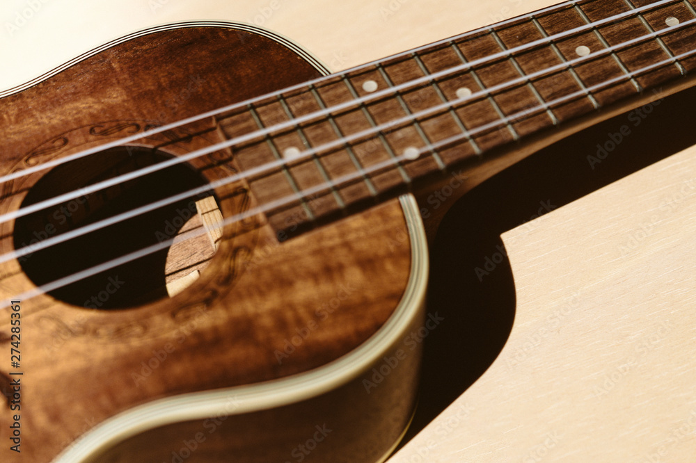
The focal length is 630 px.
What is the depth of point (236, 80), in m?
0.197
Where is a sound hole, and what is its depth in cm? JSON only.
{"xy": [113, 236], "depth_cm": 21.1}
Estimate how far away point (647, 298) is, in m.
0.201
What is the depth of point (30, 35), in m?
0.232
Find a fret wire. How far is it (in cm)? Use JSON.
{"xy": [283, 165], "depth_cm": 17.3}
